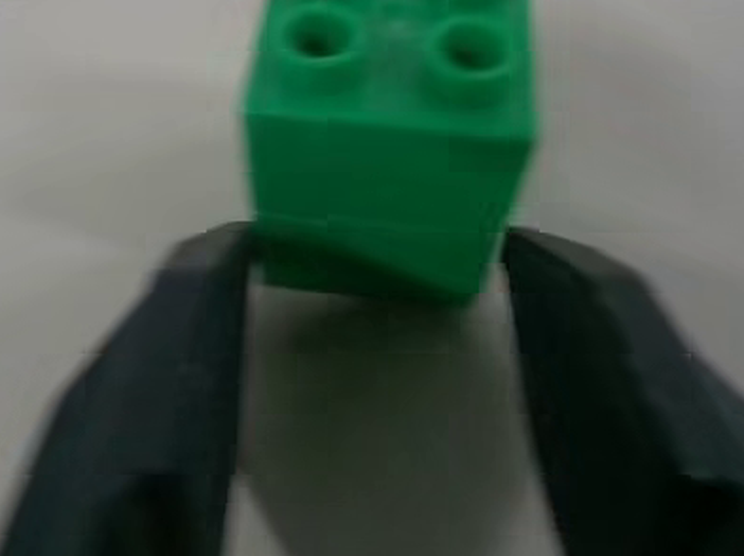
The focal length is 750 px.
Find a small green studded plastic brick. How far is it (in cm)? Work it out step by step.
Position in the image: (389, 108)
Edges: (244, 96), (537, 119)
Size in pixels = sqrt((537 - 244)^2 + (119 - 96)^2) = 294 px
Physical size ≈ 3.1 cm
Depth = focal length * physical size / size in pixels = 750 * 3.1 / 294 = 7.9 cm
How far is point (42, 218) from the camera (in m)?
0.111
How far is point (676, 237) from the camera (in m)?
0.102
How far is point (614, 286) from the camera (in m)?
0.076
